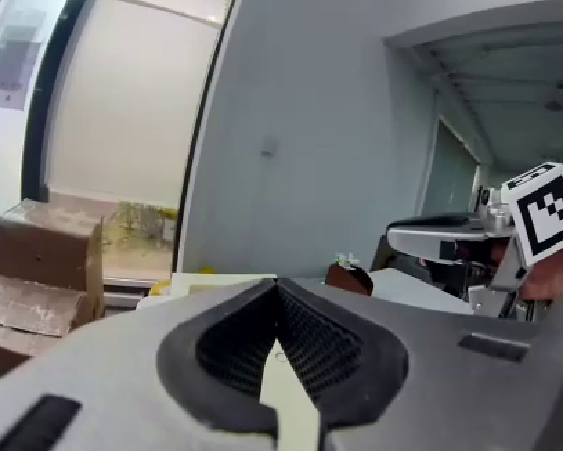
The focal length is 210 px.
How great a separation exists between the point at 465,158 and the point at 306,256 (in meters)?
3.954

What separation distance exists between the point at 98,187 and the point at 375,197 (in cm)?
202.7

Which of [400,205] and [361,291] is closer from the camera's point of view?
[361,291]

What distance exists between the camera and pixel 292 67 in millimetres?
970

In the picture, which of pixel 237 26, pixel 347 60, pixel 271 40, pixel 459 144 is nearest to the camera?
pixel 237 26

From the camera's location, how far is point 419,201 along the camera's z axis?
2149 mm

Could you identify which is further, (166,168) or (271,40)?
(166,168)

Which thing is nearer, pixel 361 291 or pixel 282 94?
pixel 361 291

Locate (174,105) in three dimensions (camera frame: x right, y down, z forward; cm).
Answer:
(-64.9, -69.7, 102.3)

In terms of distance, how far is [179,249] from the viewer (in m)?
1.144

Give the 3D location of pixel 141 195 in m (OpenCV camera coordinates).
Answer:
(-0.862, -0.151, 1.132)

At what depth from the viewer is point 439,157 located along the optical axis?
8.027 feet

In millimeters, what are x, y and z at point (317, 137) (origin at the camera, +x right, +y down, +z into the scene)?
(232, -543, 1215)

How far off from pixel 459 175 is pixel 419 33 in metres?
3.087

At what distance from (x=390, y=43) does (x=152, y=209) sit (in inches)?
90.30

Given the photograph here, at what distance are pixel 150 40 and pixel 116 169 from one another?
0.819 meters

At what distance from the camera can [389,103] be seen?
4.748ft

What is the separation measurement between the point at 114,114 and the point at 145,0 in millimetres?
772

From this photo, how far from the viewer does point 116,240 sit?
115.0 centimetres

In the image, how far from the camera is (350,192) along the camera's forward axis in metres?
1.523

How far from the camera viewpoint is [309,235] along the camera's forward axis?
145.1 centimetres

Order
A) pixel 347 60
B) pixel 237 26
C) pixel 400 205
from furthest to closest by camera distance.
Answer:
pixel 400 205 → pixel 347 60 → pixel 237 26

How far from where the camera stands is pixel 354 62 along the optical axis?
115.5 centimetres
